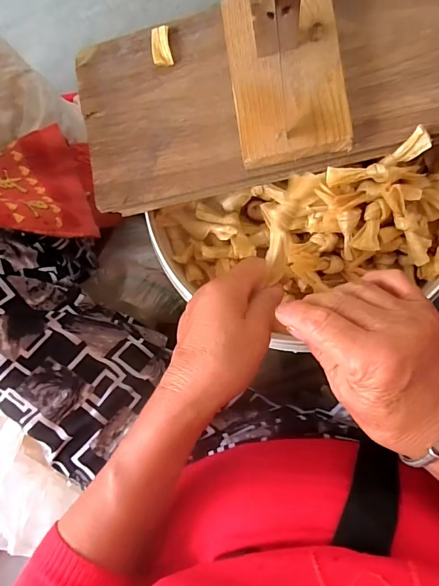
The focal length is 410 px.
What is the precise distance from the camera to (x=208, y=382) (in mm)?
268

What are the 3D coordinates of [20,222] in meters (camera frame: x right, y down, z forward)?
(-0.198, -0.070, 0.410)

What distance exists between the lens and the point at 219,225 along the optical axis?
407 mm

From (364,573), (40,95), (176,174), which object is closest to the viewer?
(364,573)

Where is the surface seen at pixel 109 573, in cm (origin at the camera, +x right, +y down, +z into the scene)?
(-6.9, 17.7, 25.9)

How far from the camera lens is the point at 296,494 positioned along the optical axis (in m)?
0.273

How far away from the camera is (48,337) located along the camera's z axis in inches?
15.25

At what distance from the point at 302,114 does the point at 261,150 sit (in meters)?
0.043

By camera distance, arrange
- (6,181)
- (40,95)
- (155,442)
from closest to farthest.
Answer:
(155,442) < (6,181) < (40,95)

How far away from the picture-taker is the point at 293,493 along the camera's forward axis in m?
0.274

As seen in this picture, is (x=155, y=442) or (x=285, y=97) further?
(x=285, y=97)

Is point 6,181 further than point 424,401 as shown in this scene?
Yes

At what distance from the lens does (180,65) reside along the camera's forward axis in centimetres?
37.9

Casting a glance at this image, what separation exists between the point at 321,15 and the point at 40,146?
32.9 centimetres

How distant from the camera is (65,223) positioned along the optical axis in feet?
1.544

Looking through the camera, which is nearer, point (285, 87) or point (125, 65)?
point (285, 87)

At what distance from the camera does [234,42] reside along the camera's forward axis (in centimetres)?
34.7

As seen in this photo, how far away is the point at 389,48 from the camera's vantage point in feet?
1.134

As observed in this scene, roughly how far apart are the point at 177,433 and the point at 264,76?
0.286 m

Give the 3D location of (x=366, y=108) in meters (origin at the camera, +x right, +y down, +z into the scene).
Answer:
(0.124, -0.155, 0.346)

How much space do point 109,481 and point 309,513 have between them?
0.132 meters

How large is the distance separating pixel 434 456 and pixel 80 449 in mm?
297

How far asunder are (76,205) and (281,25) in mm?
306
